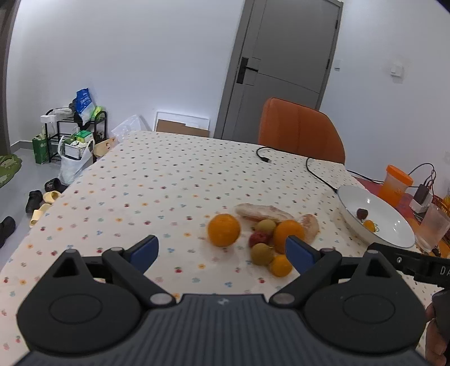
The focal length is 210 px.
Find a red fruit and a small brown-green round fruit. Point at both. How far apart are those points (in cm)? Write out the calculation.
Red fruit: pixel (258, 236), depth ≈ 24.5 cm
Small brown-green round fruit: pixel (261, 253), depth ≈ 22.2 cm
Gap in the image plane ≈ 1.4 cm
Depth gap = 24.5 - 22.2 = 2.3 cm
Distance = √(gap in the image plane² + depth gap²) = √(1.4² + 2.3²) = 2.7 cm
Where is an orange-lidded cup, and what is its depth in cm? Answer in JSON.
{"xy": [397, 181], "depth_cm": 45.2}
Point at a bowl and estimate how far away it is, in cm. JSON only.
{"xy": [394, 231], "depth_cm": 33.5}
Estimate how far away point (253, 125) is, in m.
1.763
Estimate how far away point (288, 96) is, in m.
1.643
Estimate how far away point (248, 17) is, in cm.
127.2
